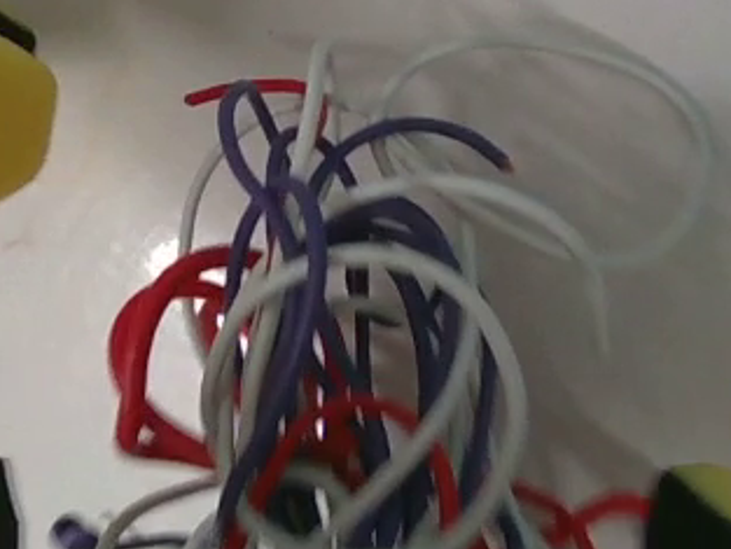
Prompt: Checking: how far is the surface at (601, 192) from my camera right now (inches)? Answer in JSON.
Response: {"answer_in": 5.0}

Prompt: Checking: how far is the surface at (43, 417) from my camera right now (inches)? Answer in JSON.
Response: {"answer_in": 6.4}

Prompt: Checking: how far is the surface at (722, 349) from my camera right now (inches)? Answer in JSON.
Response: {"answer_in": 4.9}

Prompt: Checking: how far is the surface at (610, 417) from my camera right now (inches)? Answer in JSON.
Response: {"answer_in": 5.1}

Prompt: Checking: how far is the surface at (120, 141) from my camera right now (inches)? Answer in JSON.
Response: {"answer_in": 6.0}

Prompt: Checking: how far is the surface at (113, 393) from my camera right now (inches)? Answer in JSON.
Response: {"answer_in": 6.2}

